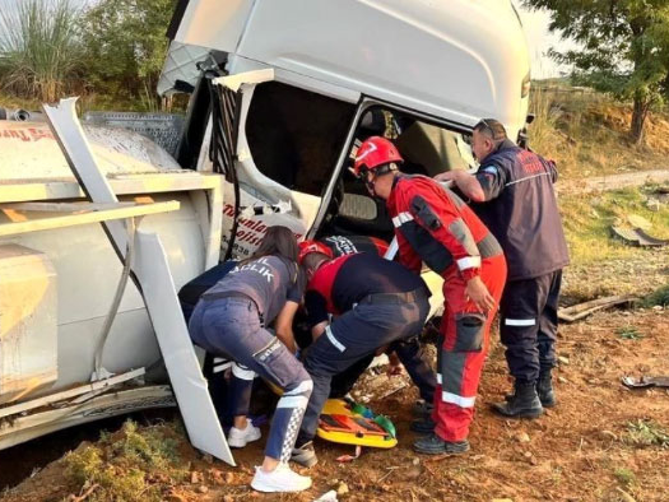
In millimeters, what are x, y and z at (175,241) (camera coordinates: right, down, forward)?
(-827, -50, 3889)

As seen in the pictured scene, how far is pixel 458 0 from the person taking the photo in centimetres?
447

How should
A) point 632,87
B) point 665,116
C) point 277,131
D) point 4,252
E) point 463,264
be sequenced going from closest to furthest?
1. point 4,252
2. point 463,264
3. point 277,131
4. point 632,87
5. point 665,116

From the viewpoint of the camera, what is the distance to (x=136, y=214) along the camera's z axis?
10.4 feet

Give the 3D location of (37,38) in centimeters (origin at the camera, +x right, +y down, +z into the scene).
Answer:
(-457, -327, 1161)

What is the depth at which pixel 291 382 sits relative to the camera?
3340 millimetres

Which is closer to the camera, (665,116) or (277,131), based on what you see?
(277,131)

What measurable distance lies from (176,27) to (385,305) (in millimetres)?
1926

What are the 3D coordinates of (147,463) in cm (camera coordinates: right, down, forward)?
(-83, 95, 334)

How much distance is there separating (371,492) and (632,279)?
5600mm

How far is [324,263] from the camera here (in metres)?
3.98

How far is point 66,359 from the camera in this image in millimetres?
3408

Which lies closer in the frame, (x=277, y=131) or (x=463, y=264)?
(x=463, y=264)

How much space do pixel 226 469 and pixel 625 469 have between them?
184cm

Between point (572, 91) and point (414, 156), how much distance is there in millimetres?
18568

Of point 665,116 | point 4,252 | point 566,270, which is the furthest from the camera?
point 665,116

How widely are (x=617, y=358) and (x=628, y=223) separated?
7.62 m

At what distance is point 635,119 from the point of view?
20.2 m

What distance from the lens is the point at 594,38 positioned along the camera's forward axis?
1937 centimetres

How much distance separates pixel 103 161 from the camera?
3.86 m

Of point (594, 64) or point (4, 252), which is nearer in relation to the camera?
point (4, 252)

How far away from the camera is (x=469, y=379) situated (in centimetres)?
371

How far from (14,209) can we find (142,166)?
1.00 meters
